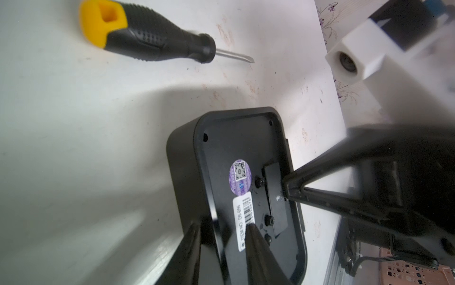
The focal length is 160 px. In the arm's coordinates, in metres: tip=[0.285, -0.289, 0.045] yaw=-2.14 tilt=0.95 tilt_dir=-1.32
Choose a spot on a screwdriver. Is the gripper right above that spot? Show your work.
Screwdriver: pixel (125, 29)
Where the gripper would land: (224, 230)
Error right in the image ≈ -0.057 m
Error up in the image ≈ 0.099 m
Image right, in the arm's axes = (cos(yaw), sin(yaw)) = (cos(-2.14), sin(-2.14)) = (-0.539, -0.842)
Image up, in the arm's axes = (-sin(yaw), cos(yaw)) = (0.842, -0.539)
Move = error right · image right + error up · image up = -0.057 · (-0.539, -0.842) + 0.099 · (0.842, -0.539) = (0.114, -0.005) m
Target = tip + move = (0.285, -0.289) + (0.114, -0.005) = (0.399, -0.294) m
Distance to move = √(0.114² + (-0.005)²) = 0.114 m
Lined up (within 0.02 m)? 0.114 ≥ 0.02, so no
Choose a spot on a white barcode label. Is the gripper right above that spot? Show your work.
White barcode label: pixel (242, 202)
Where the gripper would land: (224, 230)
Error right in the image ≈ 0.012 m
Error up in the image ≈ 0.014 m
Image right, in the arm's axes = (cos(yaw), sin(yaw)) = (cos(-2.14), sin(-2.14)) = (-0.539, -0.842)
Image up, in the arm's axes = (-sin(yaw), cos(yaw)) = (0.842, -0.539)
Move = error right · image right + error up · image up = 0.012 · (-0.539, -0.842) + 0.014 · (0.842, -0.539) = (0.005, -0.018) m
Target = tip + move = (0.285, -0.289) + (0.005, -0.018) = (0.290, -0.307) m
Distance to move = √(0.005² + (-0.018)²) = 0.019 m
Lined up (within 0.02 m)? 0.019 < 0.02, so yes
